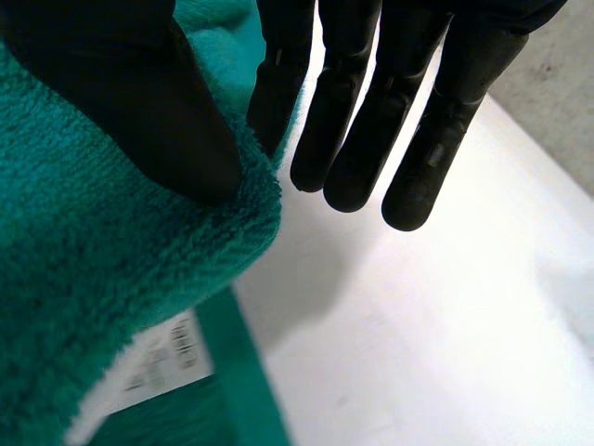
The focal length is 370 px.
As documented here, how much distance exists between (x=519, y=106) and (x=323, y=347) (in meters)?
0.587

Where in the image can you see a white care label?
(167,359)

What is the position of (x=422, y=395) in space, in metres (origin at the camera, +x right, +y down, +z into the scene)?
(0.060, 0.082, 0.169)

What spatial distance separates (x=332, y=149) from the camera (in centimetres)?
13.7

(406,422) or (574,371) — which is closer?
(406,422)

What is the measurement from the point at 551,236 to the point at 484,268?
156 mm

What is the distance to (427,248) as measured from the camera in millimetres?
228

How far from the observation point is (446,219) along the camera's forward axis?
26.1cm

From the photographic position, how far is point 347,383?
157 mm

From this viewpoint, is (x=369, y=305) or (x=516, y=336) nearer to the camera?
(x=369, y=305)

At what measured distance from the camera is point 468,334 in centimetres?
20.1

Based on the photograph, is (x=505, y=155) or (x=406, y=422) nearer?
(x=406, y=422)

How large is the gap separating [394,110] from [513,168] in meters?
0.360

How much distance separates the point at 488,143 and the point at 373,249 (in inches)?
11.99

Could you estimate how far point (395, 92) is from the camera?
125 millimetres

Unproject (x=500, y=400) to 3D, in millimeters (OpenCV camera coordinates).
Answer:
(106, 92, 185)

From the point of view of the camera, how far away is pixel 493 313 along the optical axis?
224 mm

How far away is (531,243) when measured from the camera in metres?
0.313
